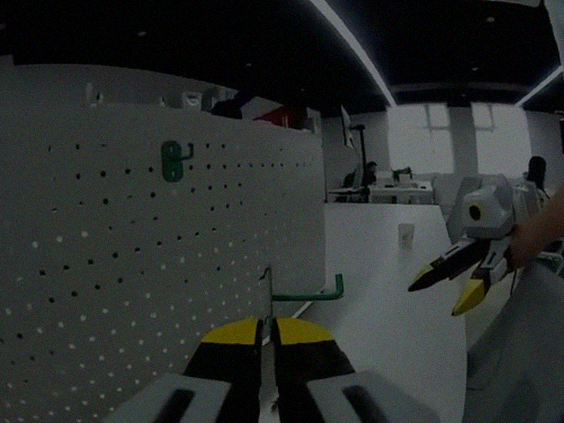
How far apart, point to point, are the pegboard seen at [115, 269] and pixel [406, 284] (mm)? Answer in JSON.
{"estimate_mm": 625}
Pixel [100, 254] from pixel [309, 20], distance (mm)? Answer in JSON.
{"estimate_mm": 3077}
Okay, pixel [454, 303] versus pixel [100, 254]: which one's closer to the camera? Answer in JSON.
{"estimate": "pixel [100, 254]"}
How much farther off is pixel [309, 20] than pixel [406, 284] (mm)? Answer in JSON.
{"estimate_mm": 1598}
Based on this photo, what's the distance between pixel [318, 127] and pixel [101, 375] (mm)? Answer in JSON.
{"estimate_mm": 5302}
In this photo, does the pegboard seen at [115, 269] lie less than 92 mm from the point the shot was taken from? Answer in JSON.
{"estimate": false}
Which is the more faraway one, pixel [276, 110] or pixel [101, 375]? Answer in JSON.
{"estimate": "pixel [276, 110]"}
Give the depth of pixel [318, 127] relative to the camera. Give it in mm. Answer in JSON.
{"estimate_mm": 4958}
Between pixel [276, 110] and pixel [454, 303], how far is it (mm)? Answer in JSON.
{"estimate_mm": 4505}
